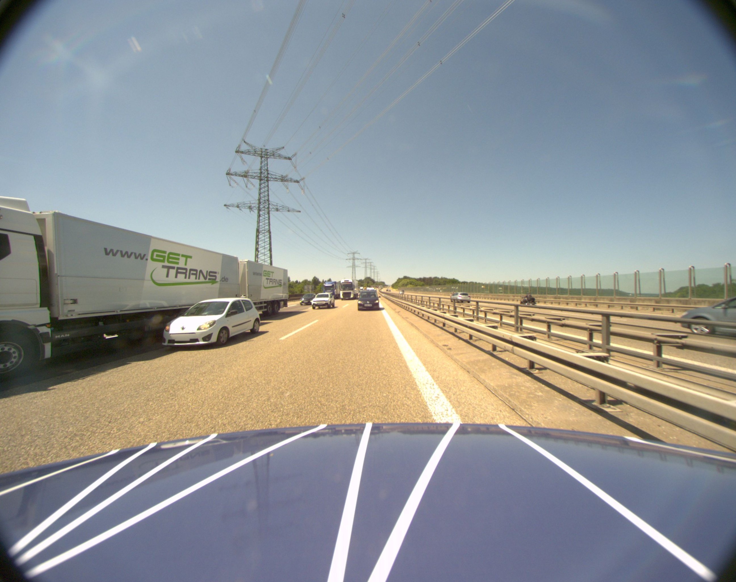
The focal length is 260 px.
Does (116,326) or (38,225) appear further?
(116,326)

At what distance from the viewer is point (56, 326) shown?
593 cm

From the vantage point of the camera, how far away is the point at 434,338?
831 centimetres

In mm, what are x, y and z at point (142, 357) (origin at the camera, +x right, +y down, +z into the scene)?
(-6510, 1832, 7424)

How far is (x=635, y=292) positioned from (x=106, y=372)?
35.2 metres

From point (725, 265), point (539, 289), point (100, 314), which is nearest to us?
point (100, 314)

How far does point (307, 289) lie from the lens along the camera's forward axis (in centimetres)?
6855

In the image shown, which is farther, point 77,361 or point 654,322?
point 654,322

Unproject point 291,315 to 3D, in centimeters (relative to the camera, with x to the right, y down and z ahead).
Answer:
(-606, 163, 2006)

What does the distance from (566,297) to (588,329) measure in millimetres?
32270

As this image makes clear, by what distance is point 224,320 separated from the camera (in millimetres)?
8305

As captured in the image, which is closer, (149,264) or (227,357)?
(227,357)

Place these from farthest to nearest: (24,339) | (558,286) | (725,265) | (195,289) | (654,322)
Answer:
(558,286) → (725,265) → (654,322) → (195,289) → (24,339)

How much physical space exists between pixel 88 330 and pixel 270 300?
37.5ft

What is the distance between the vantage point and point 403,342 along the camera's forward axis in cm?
829

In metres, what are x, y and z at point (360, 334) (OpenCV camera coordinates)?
(-0.34, 1.57, 10.06)

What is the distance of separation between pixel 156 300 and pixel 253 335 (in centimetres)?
332

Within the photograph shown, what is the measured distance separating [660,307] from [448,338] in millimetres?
24054

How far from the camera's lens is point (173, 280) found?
30.9 ft

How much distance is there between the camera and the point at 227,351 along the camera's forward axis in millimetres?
7875

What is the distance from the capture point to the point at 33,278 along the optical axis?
5.61 meters

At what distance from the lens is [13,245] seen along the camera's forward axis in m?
5.33

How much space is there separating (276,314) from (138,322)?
10.9 metres
